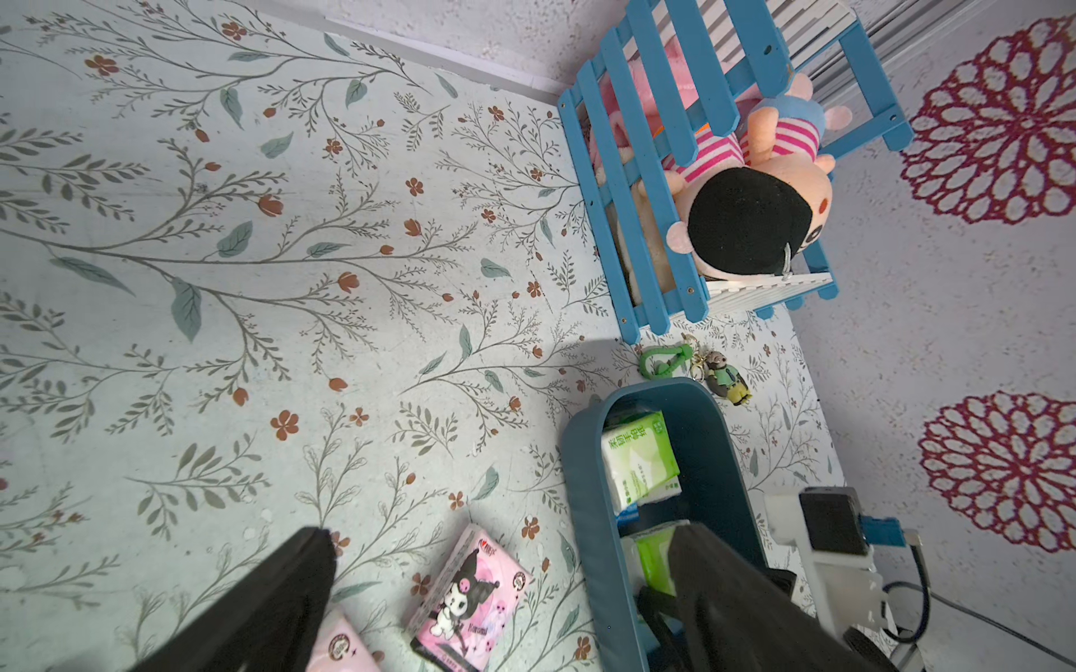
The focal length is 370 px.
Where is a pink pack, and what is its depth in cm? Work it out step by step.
Position in the image: (457, 621)
Opposite edges: (435, 582), (504, 624)
Apparent size = sqrt((504 - 435)**2 + (624 - 582)**2) = 81 px
Physical size ~ 5.3 cm
Depth = focal length * physical size / apparent size = 370 * 5.3 / 81 = 24.2 cm
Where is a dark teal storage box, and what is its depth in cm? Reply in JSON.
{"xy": [712, 502], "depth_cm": 37.5}
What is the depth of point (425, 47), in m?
0.41
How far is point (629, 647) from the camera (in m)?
0.27
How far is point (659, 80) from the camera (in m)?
0.36
